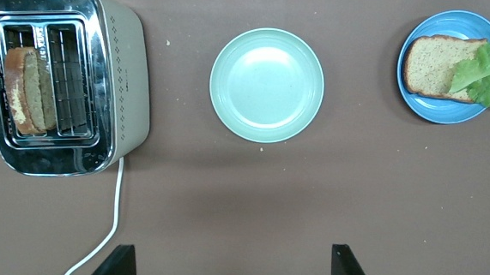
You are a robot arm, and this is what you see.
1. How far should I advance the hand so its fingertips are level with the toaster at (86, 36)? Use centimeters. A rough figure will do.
25 centimeters
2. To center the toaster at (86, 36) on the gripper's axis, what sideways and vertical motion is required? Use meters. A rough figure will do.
0.20 meters to the left / 0.15 meters up
